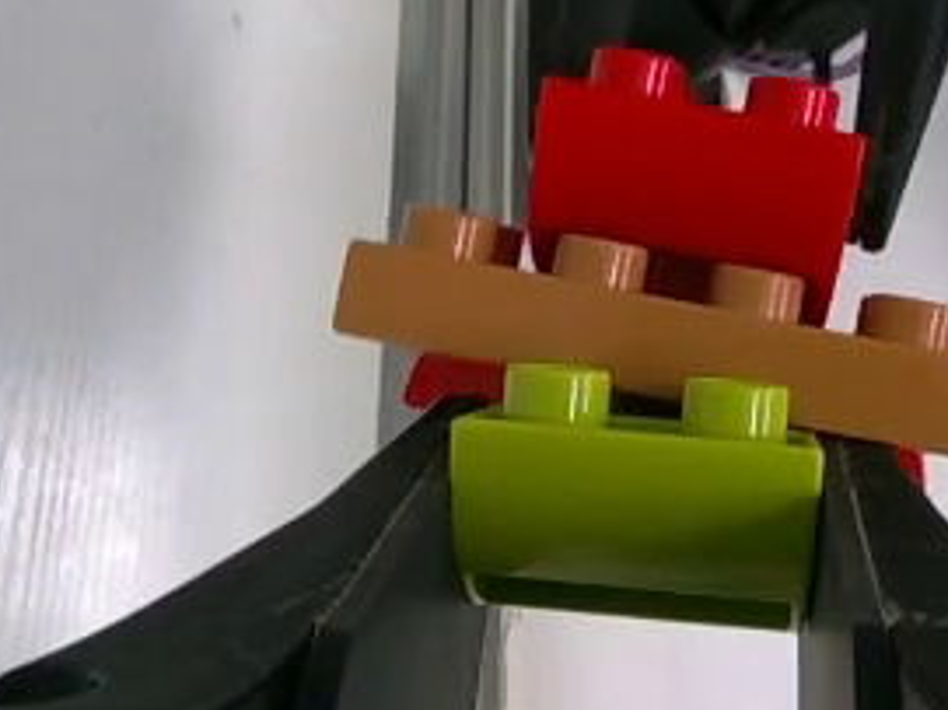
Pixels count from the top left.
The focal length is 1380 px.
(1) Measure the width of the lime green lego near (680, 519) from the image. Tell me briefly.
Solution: Around 19 mm across.
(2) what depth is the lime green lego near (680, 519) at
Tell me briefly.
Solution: 123 mm, roughly.
